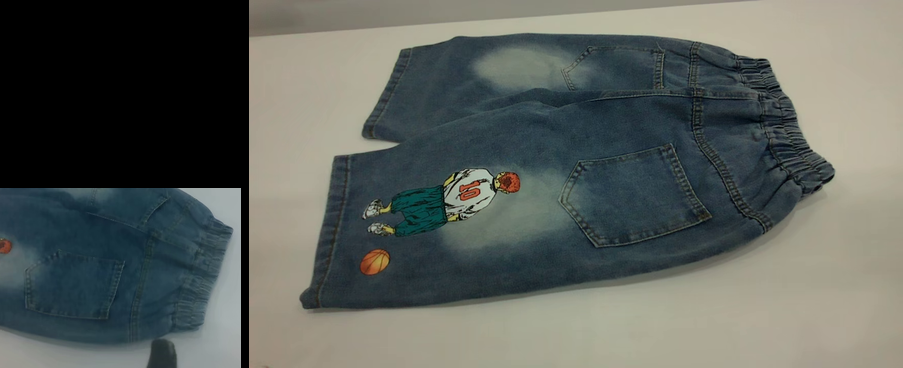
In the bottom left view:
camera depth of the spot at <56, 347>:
484 millimetres.
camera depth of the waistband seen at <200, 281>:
538 millimetres.
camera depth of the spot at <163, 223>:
596 millimetres.
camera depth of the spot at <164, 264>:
543 millimetres.
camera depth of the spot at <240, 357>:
481 millimetres.
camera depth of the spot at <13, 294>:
509 millimetres.
